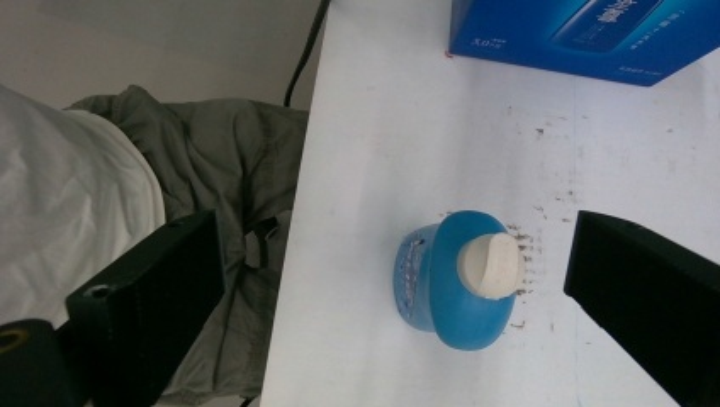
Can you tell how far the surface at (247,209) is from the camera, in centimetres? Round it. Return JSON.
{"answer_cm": 52}

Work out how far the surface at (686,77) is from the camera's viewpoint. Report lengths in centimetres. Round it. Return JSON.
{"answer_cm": 44}

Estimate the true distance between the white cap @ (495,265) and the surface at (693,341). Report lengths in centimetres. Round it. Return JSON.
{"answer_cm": 12}

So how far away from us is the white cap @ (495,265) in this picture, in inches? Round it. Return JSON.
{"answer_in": 7}

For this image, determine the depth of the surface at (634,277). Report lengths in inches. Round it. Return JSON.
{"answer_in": 3}

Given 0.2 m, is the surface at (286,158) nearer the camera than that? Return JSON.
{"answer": false}

